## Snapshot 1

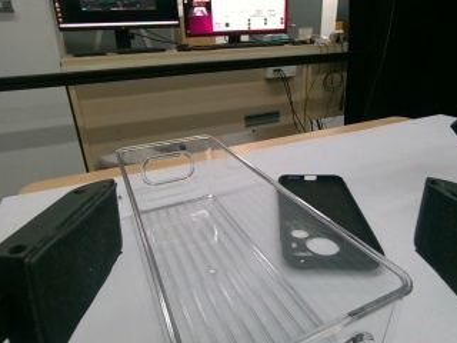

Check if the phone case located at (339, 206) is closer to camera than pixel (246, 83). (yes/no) yes
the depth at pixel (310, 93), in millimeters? 1720
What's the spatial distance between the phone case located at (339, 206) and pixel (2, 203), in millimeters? 390
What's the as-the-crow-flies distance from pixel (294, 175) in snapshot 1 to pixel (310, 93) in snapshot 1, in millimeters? 1452
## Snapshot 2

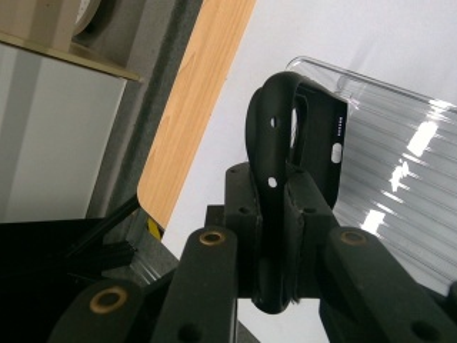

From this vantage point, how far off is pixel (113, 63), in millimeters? 1466
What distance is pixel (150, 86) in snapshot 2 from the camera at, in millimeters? 1374
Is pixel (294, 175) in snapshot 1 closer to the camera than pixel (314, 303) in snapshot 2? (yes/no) no
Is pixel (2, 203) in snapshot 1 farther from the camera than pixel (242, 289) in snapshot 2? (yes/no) yes
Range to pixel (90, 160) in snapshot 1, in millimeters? 1406
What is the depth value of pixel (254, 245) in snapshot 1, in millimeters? 275
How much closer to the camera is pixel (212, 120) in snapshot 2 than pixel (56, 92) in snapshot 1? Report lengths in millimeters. 902
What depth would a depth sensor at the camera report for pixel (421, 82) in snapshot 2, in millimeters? 215
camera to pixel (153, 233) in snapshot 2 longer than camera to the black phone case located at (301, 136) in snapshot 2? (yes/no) yes
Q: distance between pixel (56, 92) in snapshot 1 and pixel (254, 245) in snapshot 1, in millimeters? 1252
